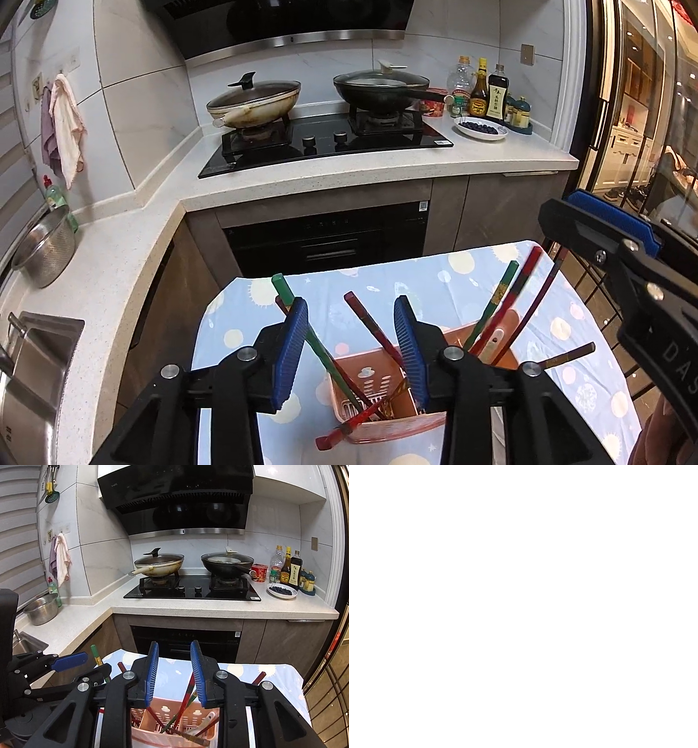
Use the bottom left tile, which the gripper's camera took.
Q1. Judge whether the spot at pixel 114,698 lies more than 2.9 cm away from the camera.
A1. Yes.

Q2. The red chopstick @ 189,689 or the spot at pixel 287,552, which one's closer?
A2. red chopstick @ 189,689

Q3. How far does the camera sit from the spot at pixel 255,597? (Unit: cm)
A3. 70.1

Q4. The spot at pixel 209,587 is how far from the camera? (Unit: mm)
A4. 866

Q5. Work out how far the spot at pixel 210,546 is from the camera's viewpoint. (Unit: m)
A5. 1.070

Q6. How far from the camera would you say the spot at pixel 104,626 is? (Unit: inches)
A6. 28.5

